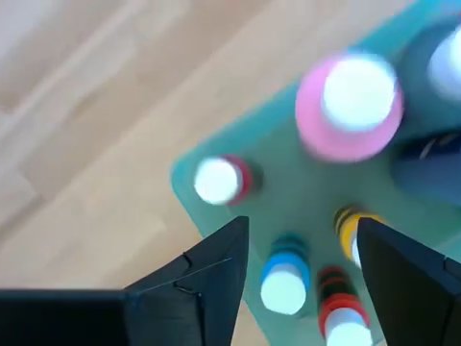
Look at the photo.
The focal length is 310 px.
Someone behind the camera has a finger on the small blue white-capped paint bottle seen at x=286, y=274. Should I tell them to slide it right or left to reach the white cap seen at x=359, y=90? Answer: right
From the camera, which is not to the left of the other, the white cap seen at x=359, y=90 or the small blue white-capped paint bottle seen at x=286, y=274? Answer: the white cap
Would the white cap seen at x=359, y=90 need a longer hook than the small blue white-capped paint bottle seen at x=286, y=274 to pull it in to the camera? Answer: no
Dragging both straight at the camera, does the small blue white-capped paint bottle seen at x=286, y=274 reach it before the white cap seen at x=359, y=90? Answer: no
